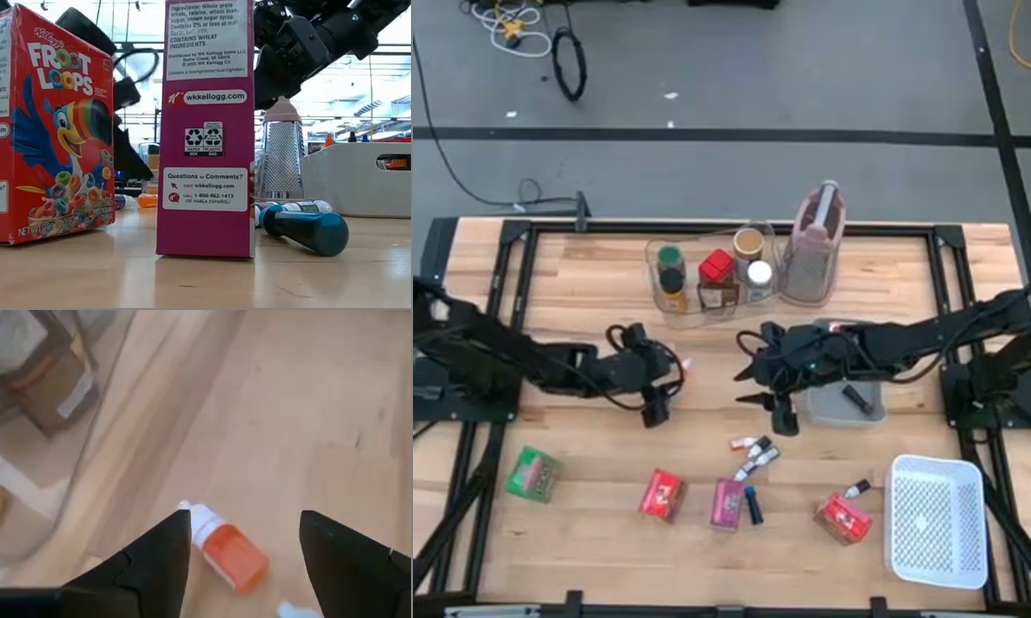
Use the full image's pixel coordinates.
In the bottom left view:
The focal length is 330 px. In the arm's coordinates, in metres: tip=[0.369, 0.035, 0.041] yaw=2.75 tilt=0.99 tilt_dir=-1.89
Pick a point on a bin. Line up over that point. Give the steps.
Bin: at (13, 437)
Going straight down, the gripper lands at: (250, 557)
Offset right in the picture: about -0.140 m
Offset up in the picture: about 0.084 m
Picture right, in the arm's axes = (cos(yaw), sin(yaw)) = (cos(2.75), sin(2.75)) = (-0.924, 0.382)
Picture up, in the arm's axes = (-sin(yaw), cos(yaw)) = (-0.382, -0.924)
Move = offset right * picture right + offset up * picture up = -0.140 * (-0.924, 0.382) + 0.084 * (-0.382, -0.924) = (0.097, -0.131) m
New position = tip + move = (0.369, 0.035) + (0.097, -0.131) = (0.466, -0.096) m
Distance to move = sqrt(0.097^2 + (-0.131)^2) = 0.163 m
Already lined up (within 0.02 m)? 0.163 >= 0.02, so no
